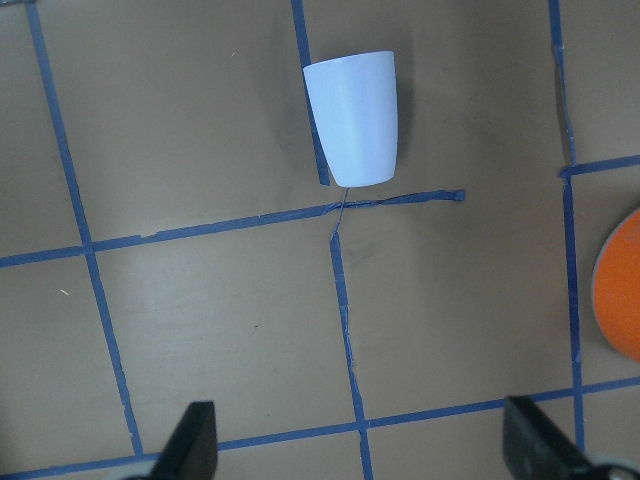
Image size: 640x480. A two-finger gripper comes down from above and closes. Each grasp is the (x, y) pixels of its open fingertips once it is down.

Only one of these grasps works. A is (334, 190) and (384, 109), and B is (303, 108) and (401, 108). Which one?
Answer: B

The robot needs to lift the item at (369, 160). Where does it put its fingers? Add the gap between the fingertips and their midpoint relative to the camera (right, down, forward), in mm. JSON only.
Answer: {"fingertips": [[307, 134], [406, 116]], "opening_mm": 90, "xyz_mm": [32, -104, 415]}

